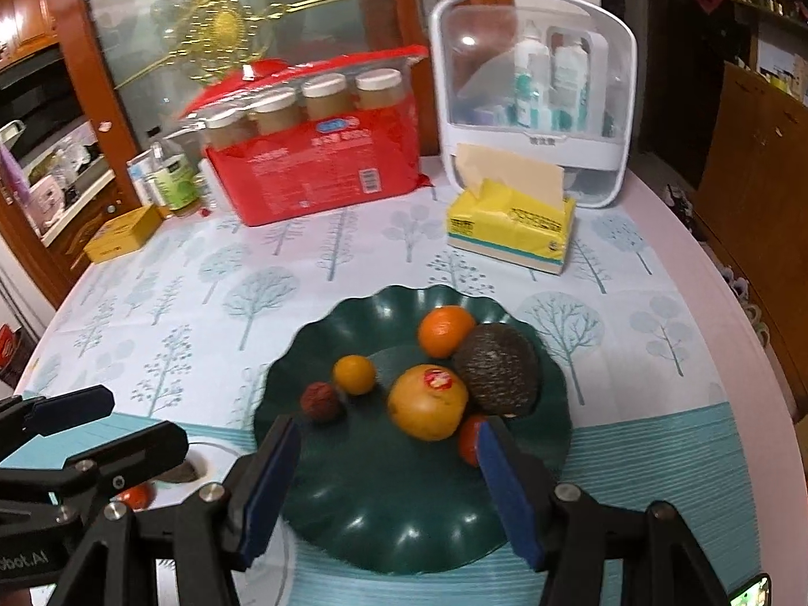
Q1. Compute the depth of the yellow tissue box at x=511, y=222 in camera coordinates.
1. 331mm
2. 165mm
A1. 1

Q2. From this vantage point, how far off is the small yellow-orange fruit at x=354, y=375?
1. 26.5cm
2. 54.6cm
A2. 1

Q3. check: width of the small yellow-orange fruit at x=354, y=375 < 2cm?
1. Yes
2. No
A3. 2

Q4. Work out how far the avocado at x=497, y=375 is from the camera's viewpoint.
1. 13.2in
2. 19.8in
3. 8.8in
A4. 3

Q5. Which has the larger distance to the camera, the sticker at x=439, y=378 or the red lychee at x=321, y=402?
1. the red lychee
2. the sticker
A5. 1

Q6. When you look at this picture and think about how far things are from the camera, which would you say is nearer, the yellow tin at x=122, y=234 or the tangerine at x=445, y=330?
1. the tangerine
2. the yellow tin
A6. 1

